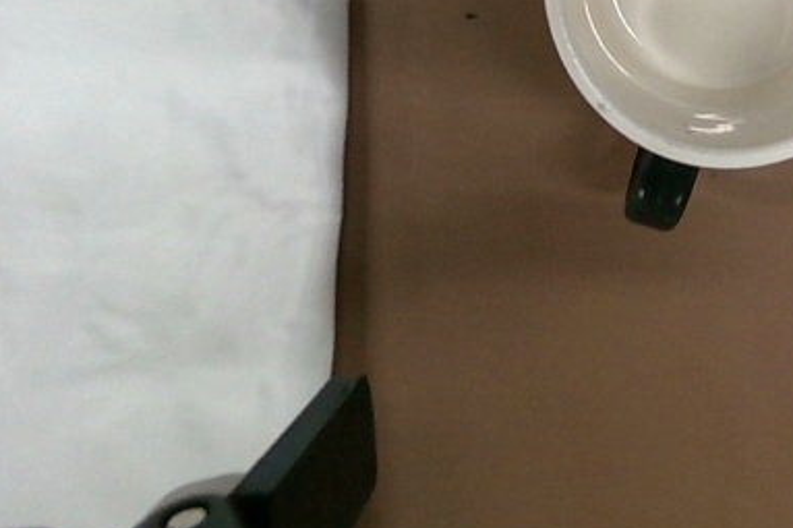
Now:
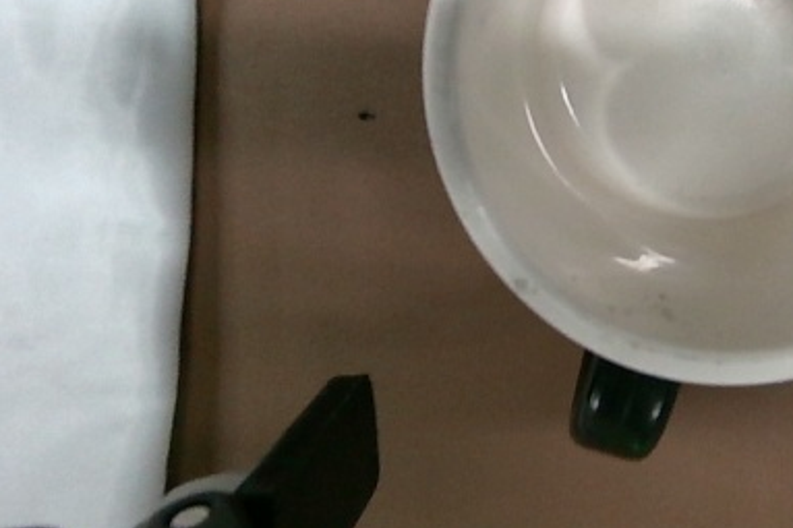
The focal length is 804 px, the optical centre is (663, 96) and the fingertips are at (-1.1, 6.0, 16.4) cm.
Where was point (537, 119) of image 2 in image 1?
[595, 18]
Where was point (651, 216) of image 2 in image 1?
[678, 87]
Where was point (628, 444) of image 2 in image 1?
[662, 217]
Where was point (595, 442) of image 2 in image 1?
[642, 218]
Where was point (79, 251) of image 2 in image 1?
[275, 111]
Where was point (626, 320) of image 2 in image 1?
[663, 131]
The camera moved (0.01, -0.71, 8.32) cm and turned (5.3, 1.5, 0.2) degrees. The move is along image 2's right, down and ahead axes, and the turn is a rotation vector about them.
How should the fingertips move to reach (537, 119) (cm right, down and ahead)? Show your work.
Same point in image 1: (595, 18)
Lens distortion: small
Corrected for the turn = (595, 18) rotated by (-5.3, -1.5, -0.2) degrees = (574, 93)
Shift in x = 574 - 537 = 37 px
Pixels from centre = 574 - 663 = -89 px
Depth = (focal length * move right - pixels from centre * move ahead) / shift = (804 * 0.01 - (-89) * 8.32) / 37 = (8.04 - (-740.48)) / 37 = 748.52 / 37 = 20.2 cm
Right of the camera = (x - centre x) * depth / focal length = (537 - 663) * 20.2 / 804 = -3.2 cm
Down from the camera = (y - centre y) * depth / focal length = (119 - 96) * 20.2 / 804 = 0.6 cm
From the fingertips = (right, down, depth) - fingertips = (-3.2, 0.6, 20.2) - (-1.1, 6.0, 16.4) = (-2.1, -5.4, 3.8) cm
Would closing now pinch that exact spot? no
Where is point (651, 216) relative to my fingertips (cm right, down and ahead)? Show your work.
Same point in image 1: (678, 87)
Lens distortion: small
Corrected for the turn = (678, 87) rotated by (-5.3, -1.5, -0.2) degrees = (657, 162)
Shift in y = 162 - 216 = -54 px
Pixels from centre = 162 - 96 = 66 px
Depth = (focal length * move down - pixels from centre * move ahead) / shift = (804 * (-0.71) - 66 * 8.32) / (-54) = (-570.84 - 549.12) / (-54) = -1119.96 / (-54) = 20.7 cm
Right of the camera = (x - centre x) * depth / focal length = (651 - 663) * 20.7 / 804 = -0.3 cm
Down from the camera = (y - centre y) * depth / focal length = (216 - 96) * 20.7 / 804 = 3.1 cm
From the fingertips = (right, down, depth) - fingertips = (-0.3, 3.1, 20.7) - (-1.1, 6.0, 16.4) = (0.8, -2.9, 4.3) cm
Would closing now pinch that exact spot? no
